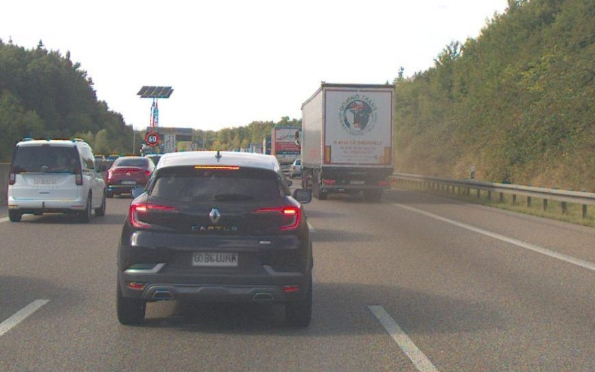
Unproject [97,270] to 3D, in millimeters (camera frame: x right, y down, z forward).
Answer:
(-2695, 1085, 14970)

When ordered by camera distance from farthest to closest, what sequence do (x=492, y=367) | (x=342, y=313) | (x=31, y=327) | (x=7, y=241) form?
(x=7, y=241), (x=342, y=313), (x=31, y=327), (x=492, y=367)

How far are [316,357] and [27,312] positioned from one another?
3.52 meters

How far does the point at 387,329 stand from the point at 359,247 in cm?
926

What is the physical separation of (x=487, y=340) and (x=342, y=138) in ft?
95.7

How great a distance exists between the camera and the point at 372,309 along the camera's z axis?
37.6ft

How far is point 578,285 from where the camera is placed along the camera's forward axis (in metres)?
13.9

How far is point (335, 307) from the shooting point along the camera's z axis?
11.7 m

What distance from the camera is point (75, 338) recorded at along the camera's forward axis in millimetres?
9352

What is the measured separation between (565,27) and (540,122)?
22270mm

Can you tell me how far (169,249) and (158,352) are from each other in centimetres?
94

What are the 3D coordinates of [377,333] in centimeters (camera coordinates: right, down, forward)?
(70, 125, 991)

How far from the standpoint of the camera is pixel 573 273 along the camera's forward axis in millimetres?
15429

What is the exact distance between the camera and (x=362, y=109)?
38.7 m

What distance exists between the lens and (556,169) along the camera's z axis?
45723mm

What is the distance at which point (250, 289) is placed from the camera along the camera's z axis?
9414mm

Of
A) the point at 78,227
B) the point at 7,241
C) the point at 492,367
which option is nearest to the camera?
the point at 492,367

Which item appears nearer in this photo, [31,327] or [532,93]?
[31,327]

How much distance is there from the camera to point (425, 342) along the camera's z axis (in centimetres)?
950

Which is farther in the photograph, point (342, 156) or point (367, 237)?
point (342, 156)

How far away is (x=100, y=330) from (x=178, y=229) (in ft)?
3.86

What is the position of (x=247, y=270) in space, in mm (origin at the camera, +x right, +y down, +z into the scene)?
(-431, 690, 9523)
